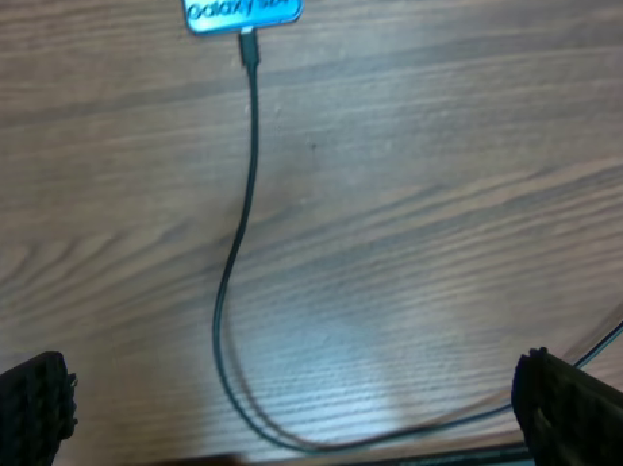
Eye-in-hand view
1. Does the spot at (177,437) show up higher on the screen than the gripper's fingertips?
nope
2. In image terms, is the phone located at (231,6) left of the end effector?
yep
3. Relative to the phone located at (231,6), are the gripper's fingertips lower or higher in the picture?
lower
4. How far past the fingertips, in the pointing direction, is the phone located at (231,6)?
23.8 cm
